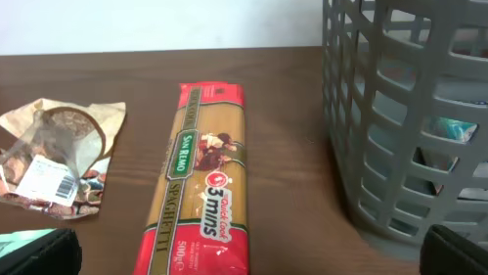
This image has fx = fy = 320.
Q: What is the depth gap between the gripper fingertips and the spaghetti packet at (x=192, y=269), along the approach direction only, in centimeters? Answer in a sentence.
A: For the fingertips to be even with the spaghetti packet at (x=192, y=269), the arm must advance 8.9 cm.
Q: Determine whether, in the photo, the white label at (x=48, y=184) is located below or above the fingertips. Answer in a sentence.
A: In the photo, the white label at (x=48, y=184) is above the fingertips.
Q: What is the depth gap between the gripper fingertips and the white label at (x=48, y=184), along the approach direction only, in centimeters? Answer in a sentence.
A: For the fingertips to be even with the white label at (x=48, y=184), the arm must advance 18.2 cm.
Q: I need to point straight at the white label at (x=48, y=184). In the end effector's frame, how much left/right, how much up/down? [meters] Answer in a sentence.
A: The alignment correction needed for the white label at (x=48, y=184) in the end effector's frame is 0.176 m left and 0.106 m down.
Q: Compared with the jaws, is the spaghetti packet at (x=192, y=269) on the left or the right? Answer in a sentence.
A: Aligning the TCP with the spaghetti packet at (x=192, y=269) requires a shift to the left.
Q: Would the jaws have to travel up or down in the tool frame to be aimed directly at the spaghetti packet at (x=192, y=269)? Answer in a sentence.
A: In the gripper frame, pointing straight at the spaghetti packet at (x=192, y=269) requires the gripper to move down.
